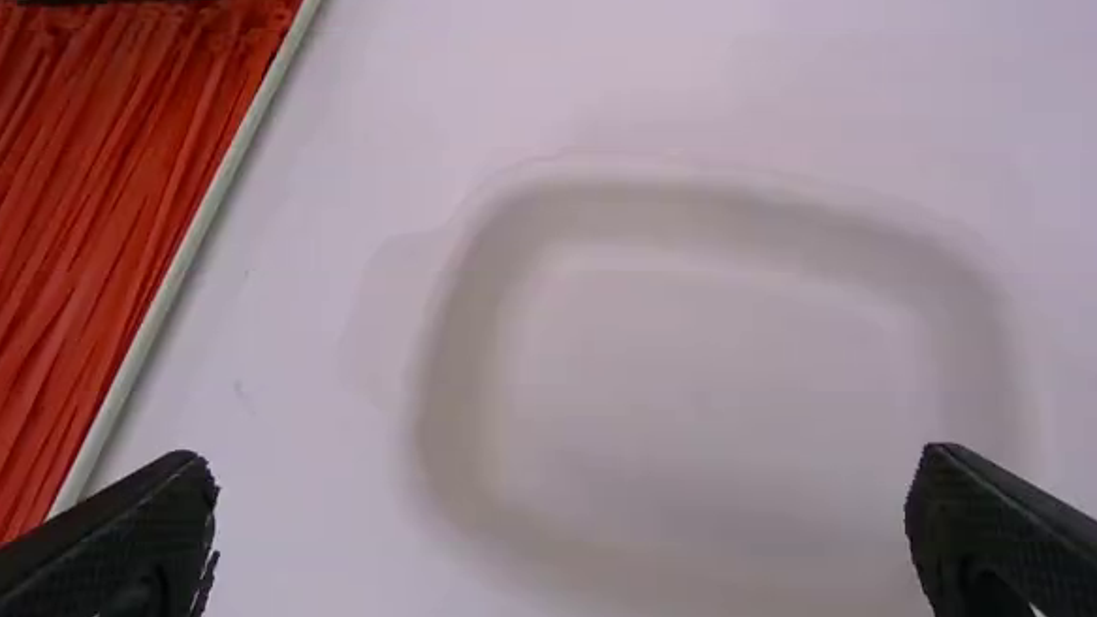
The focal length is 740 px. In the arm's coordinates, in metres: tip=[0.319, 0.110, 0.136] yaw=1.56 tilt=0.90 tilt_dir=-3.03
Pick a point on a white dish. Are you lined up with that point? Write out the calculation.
White dish: pixel (520, 202)
Spot straight below the gripper: (645, 534)
Offset right in the picture ≈ -0.037 m
Offset up in the picture ≈ 0.111 m
Picture right, in the arm's axes = (cos(yaw), sin(yaw)) = (cos(1.56), sin(1.56)) = (0.011, 1.000)
Picture up, in the arm's axes = (-sin(yaw), cos(yaw)) = (-1.000, 0.011)
Move = offset right × picture right + offset up × picture up = -0.037 × (0.011, 1.000) + 0.111 × (-1.000, 0.011) = (-0.111, -0.036) m
Target = tip + move = (0.319, 0.110) + (-0.111, -0.036) = (0.208, 0.074) m
Length of the move = √((-0.111)² + (-0.036)²) = 0.117 m
Lined up (within 0.02 m)? 0.117 ≥ 0.02, so no
